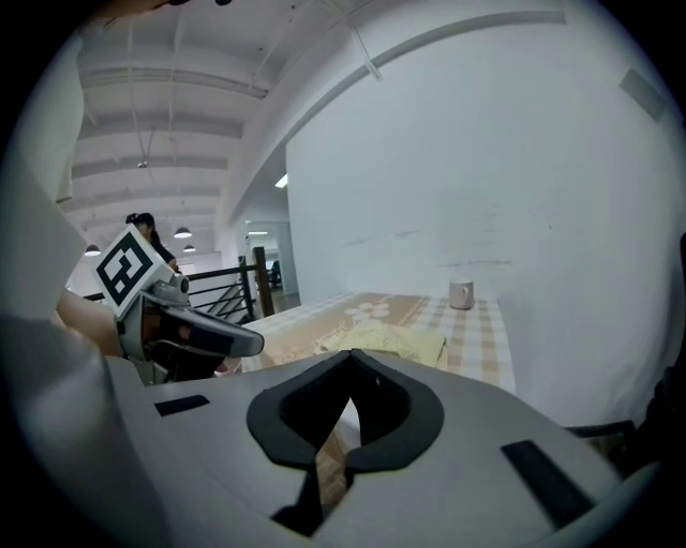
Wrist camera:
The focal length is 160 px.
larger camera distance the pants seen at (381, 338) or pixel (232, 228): pixel (232, 228)
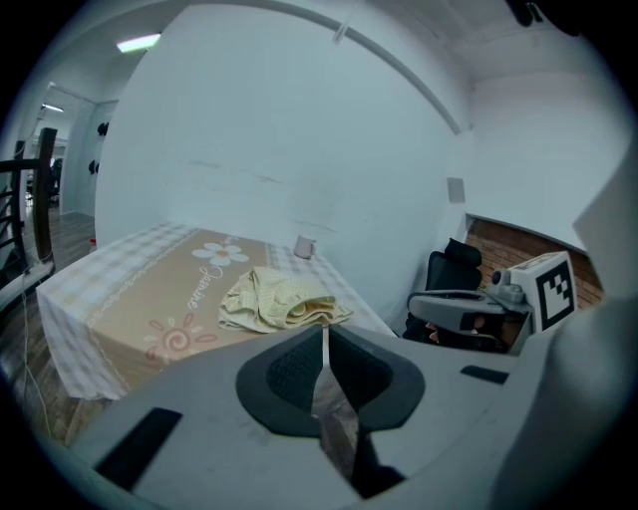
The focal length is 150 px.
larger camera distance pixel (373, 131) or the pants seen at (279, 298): pixel (373, 131)
